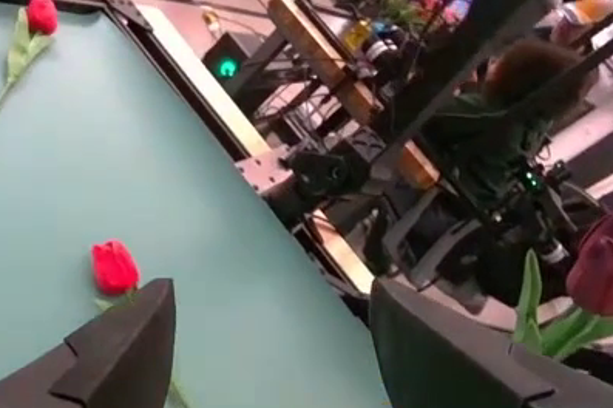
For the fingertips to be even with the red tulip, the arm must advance 27.1 centimetres.
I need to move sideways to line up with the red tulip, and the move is 10.7 centimetres to the left.
